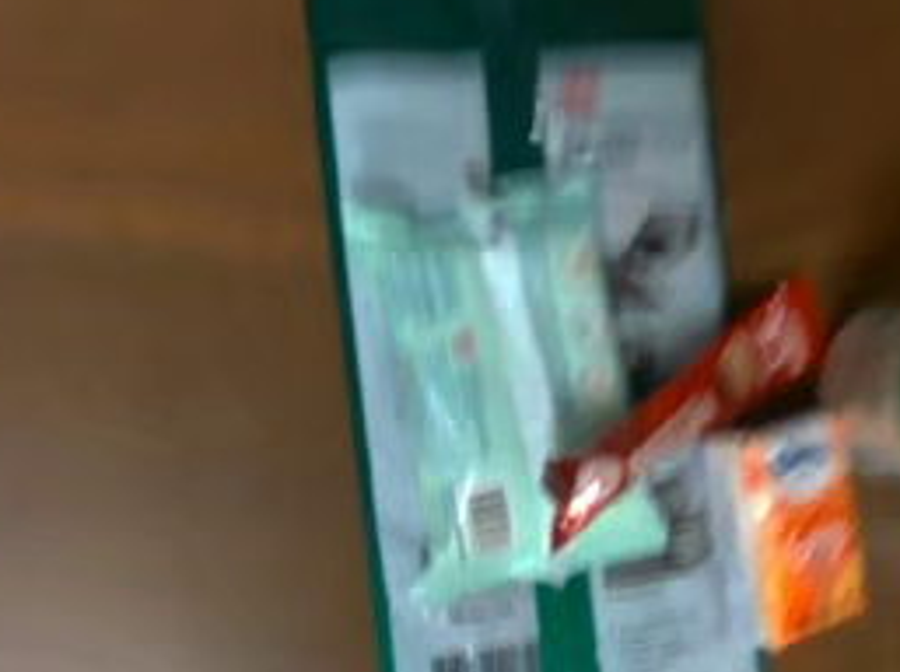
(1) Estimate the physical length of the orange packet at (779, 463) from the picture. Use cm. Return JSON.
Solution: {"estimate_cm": 7.5}
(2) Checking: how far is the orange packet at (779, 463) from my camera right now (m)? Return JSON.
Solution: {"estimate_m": 0.383}
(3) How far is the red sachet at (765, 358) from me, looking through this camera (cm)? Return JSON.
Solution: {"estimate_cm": 40.9}
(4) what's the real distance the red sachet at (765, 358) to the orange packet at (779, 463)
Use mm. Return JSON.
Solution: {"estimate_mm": 44}
